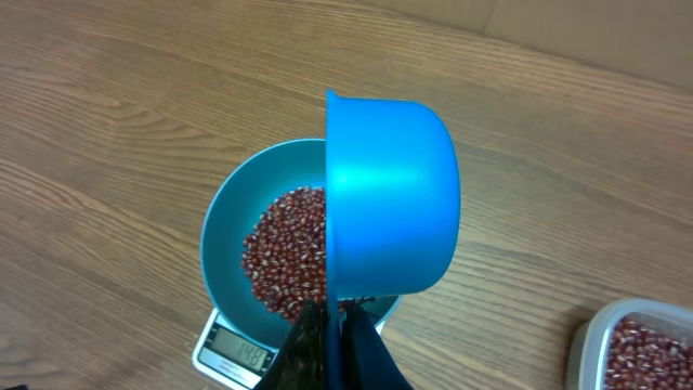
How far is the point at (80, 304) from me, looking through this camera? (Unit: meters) 0.365 m
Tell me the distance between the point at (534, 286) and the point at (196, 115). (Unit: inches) 16.7 in
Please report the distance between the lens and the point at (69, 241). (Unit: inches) 15.3 in
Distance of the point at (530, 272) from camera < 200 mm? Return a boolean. false
